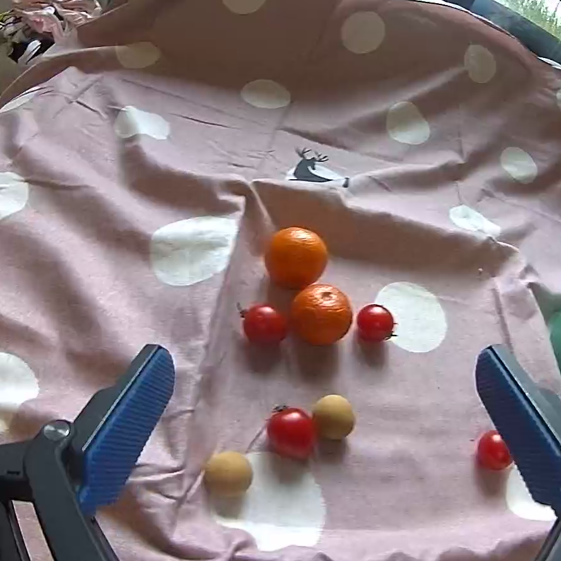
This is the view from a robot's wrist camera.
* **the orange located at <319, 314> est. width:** 1.6 in.
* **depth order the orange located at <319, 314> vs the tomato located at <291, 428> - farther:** The orange.
